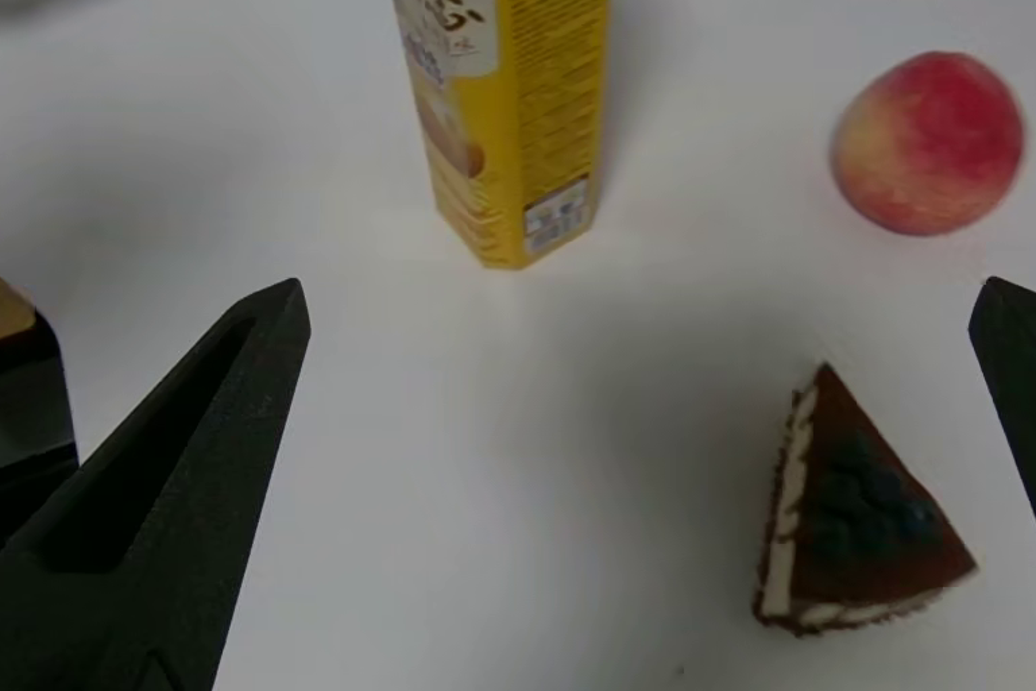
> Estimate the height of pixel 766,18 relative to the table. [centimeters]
0.0 cm
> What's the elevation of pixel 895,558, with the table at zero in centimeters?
5.0 cm
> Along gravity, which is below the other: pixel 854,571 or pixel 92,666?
pixel 854,571
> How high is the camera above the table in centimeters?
35.5 cm
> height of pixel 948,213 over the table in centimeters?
3.8 cm
